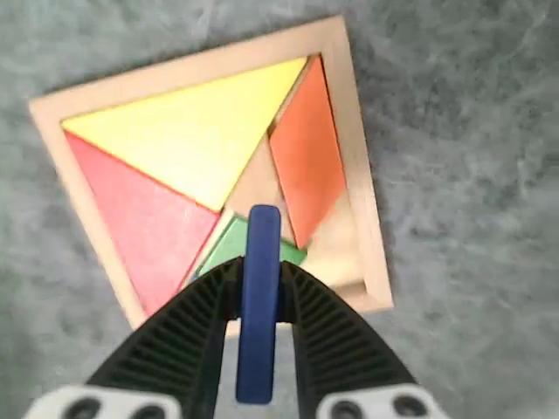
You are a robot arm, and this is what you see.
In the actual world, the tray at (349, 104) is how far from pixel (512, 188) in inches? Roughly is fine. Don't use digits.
Three inches.
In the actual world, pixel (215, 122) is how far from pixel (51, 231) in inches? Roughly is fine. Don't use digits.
Four inches.
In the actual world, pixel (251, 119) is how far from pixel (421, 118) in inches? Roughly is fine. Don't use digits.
Three inches.
